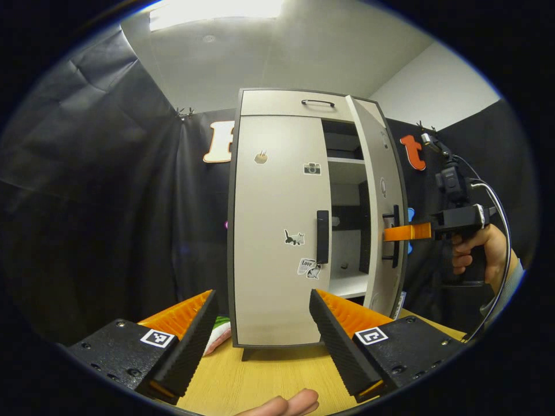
For this photo, is the spot at pixel (374, 109) or the spot at pixel (181, 195) closer to the camera?
(A) the spot at pixel (374, 109)
(B) the spot at pixel (181, 195)
A

Estimate how far from the lens the spot at pixel (214, 192) is.
(A) 21.1 cm
(B) 43.6 cm
(C) 90.3 cm
(D) 186.7 cm
C

So which is further, the spot at pixel (132, 215) or the spot at pixel (199, 112)?
(A) the spot at pixel (199, 112)
(B) the spot at pixel (132, 215)
A

nearer the camera? the spot at pixel (194, 137) or the spot at pixel (242, 229)
(A) the spot at pixel (242, 229)
(B) the spot at pixel (194, 137)
A

How far do you reckon the spot at pixel (199, 112) is from the spot at pixel (132, 215)?
(A) 10.9 cm
(B) 43.1 cm
(C) 85.7 cm
(D) 21.7 cm
C

Judging from the image, how far is the spot at pixel (374, 109) from the spot at pixel (214, 192)?
(A) 55.5 cm
(B) 35.8 cm
(C) 23.1 cm
(D) 86.1 cm
D

